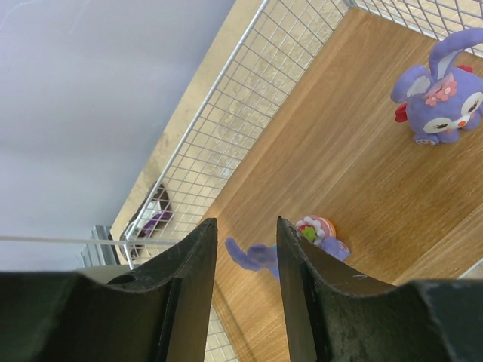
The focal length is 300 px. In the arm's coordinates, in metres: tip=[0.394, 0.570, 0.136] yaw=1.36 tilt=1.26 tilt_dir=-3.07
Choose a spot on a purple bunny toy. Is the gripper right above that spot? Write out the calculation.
Purple bunny toy: pixel (443, 96)
Spot straight below the gripper: (326, 235)
Gap right in the picture ≈ 0.089 m
Gap up in the picture ≈ 0.055 m
Picture right, in the arm's axes = (cos(yaw), sin(yaw)) = (cos(1.36), sin(1.36)) = (0.209, 0.978)
Picture up, in the arm's axes = (-sin(yaw), cos(yaw)) = (-0.978, 0.209)
Move = gap right × picture right + gap up × picture up = 0.089 × (0.209, 0.978) + 0.055 × (-0.978, 0.209) = (-0.035, 0.099) m
New position = tip + move = (0.394, 0.570) + (-0.035, 0.099) = (0.359, 0.669) m
Distance to move = √((-0.035)² + 0.099²) = 0.105 m
Lined up (within 0.02 m)? 0.105 ≥ 0.02, so no
